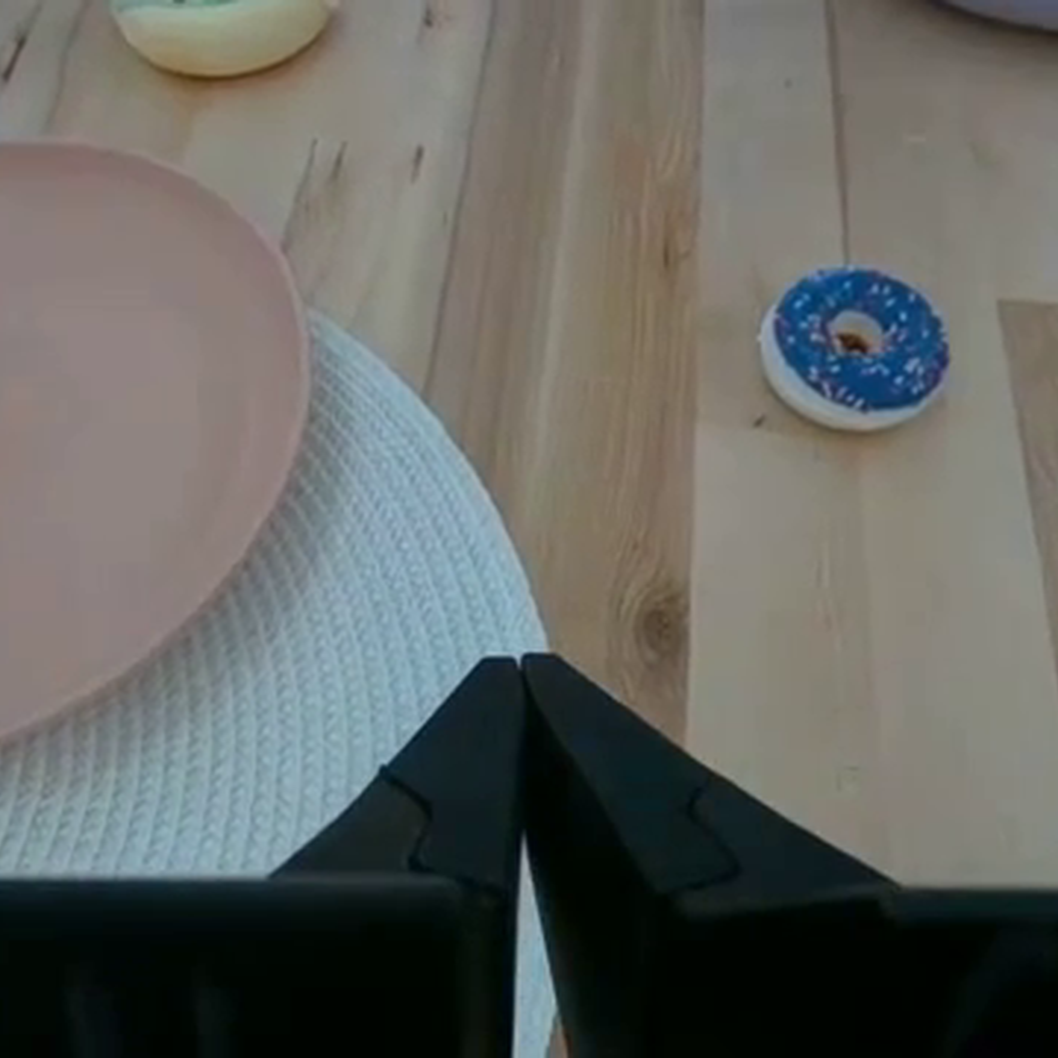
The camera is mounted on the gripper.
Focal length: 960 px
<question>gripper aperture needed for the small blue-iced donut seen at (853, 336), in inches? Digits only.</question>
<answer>1.9</answer>
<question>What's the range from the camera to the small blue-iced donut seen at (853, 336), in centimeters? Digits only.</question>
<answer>25.7</answer>
